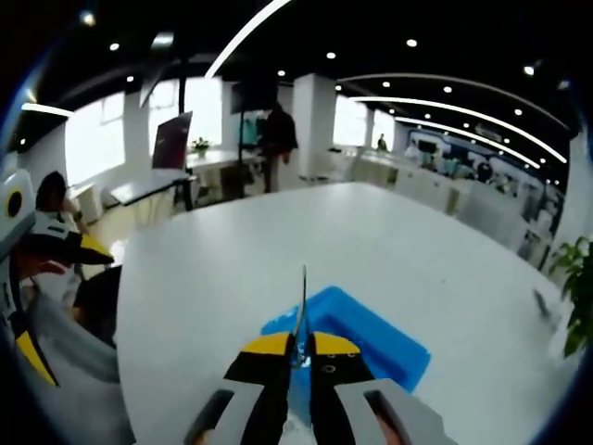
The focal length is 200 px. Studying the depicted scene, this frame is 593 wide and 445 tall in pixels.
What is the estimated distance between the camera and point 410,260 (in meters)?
0.421

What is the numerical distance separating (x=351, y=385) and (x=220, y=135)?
14.515 ft

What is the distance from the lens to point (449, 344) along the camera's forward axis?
211 mm

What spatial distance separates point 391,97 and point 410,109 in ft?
3.540

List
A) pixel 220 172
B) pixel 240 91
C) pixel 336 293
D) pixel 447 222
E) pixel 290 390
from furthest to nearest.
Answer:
pixel 220 172 → pixel 240 91 → pixel 447 222 → pixel 336 293 → pixel 290 390

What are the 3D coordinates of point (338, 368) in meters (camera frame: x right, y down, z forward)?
(0.016, 0.052, 0.064)

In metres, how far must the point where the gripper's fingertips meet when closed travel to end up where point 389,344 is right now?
0.155

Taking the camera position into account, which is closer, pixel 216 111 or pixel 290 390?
pixel 290 390

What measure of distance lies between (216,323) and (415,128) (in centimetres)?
637.1

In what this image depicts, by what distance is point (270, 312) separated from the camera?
11.17 inches

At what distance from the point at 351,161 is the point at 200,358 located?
6.231 ft

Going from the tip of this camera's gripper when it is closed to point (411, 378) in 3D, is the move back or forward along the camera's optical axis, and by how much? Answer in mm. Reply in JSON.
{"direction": "forward", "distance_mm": 20}

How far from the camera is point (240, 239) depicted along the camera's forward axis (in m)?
0.468

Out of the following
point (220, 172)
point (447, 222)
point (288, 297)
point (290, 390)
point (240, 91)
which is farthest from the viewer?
point (220, 172)

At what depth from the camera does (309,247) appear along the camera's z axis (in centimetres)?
45.5

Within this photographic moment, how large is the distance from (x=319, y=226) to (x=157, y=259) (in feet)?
1.434

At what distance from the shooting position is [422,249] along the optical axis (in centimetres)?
46.6

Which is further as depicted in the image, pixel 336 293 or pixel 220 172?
pixel 220 172

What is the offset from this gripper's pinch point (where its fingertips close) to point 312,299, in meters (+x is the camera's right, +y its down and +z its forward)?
(0.014, 0.022, 0.123)

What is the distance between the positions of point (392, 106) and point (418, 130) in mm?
1196

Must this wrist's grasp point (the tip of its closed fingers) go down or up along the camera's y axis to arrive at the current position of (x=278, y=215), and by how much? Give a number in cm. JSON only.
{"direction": "up", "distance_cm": 12.5}

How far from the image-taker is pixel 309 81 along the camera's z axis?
2.697 m

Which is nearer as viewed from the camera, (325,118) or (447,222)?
(447,222)

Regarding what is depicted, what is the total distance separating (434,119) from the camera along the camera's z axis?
3661 mm

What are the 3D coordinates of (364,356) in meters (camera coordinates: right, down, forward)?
(0.087, 0.160, 0.216)

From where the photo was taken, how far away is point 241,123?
152.1cm

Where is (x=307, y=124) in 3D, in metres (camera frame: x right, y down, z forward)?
(0.141, -2.010, 3.140)
